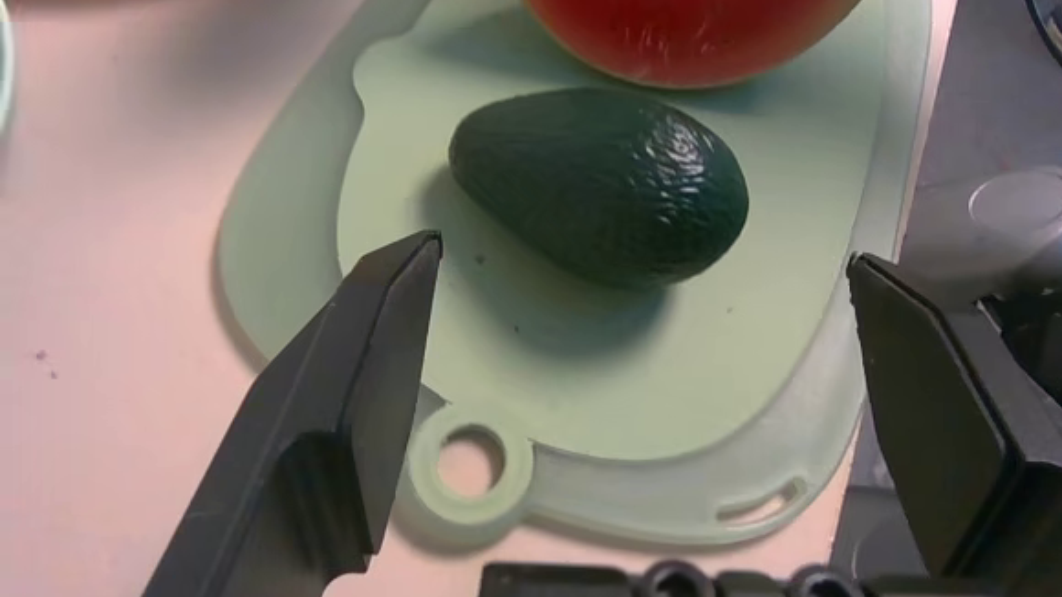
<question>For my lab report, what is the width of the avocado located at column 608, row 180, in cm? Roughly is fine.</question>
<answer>5 centimetres</answer>
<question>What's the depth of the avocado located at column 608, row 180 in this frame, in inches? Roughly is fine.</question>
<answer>8 inches</answer>
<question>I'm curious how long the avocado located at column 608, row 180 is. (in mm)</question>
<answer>89 millimetres</answer>
